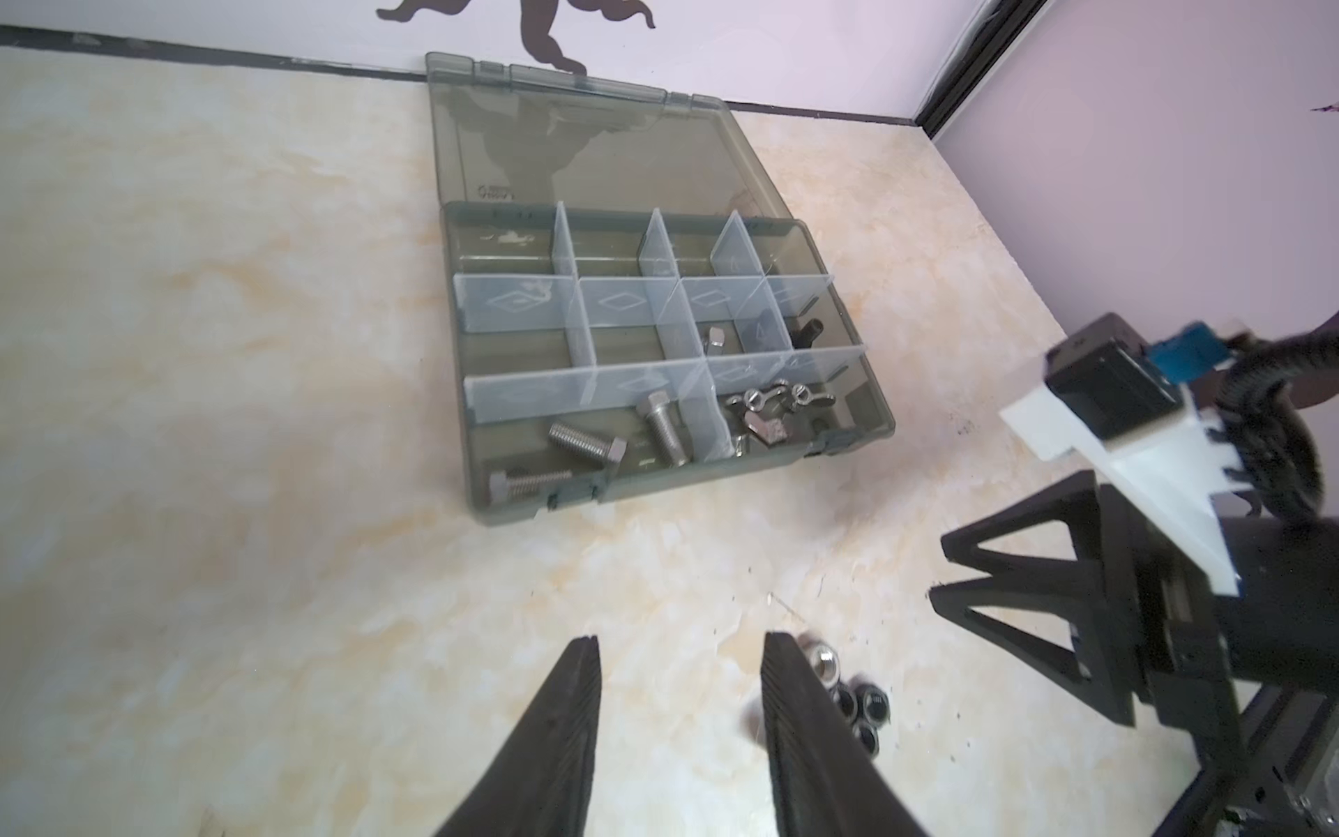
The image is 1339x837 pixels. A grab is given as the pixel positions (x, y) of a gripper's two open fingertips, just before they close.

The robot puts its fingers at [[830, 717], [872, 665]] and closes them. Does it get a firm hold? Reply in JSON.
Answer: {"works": true}

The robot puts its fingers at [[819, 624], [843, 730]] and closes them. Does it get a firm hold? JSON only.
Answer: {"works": false, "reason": "slips"}

